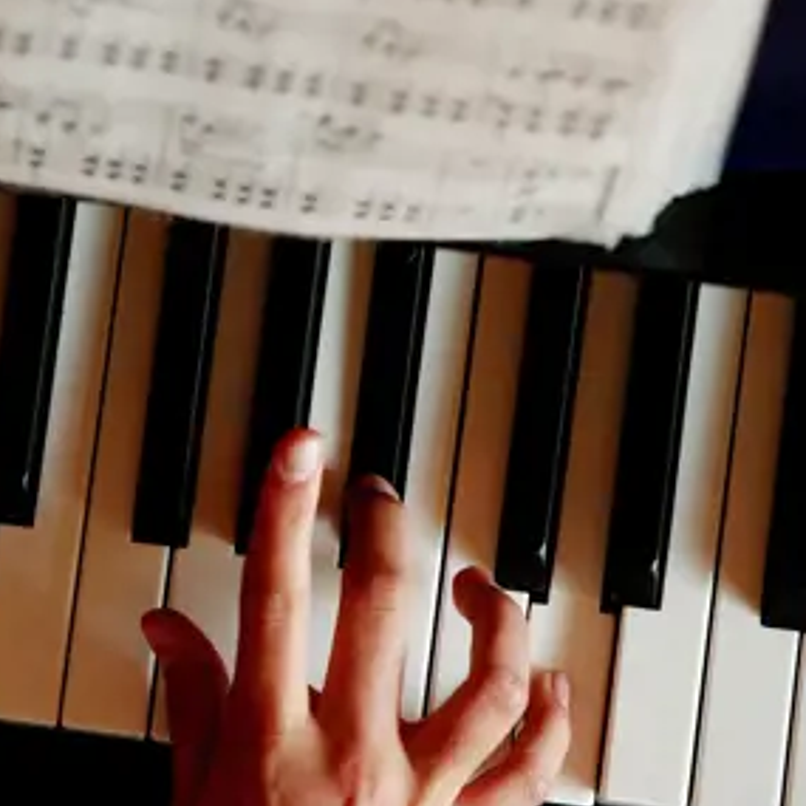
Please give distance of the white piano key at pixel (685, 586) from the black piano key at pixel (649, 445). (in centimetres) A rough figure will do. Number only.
5

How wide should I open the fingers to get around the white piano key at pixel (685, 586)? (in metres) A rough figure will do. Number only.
0.02

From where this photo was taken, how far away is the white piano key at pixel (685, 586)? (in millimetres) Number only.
810

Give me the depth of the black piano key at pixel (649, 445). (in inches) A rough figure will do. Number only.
31

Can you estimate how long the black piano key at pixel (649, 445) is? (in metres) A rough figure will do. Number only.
0.09

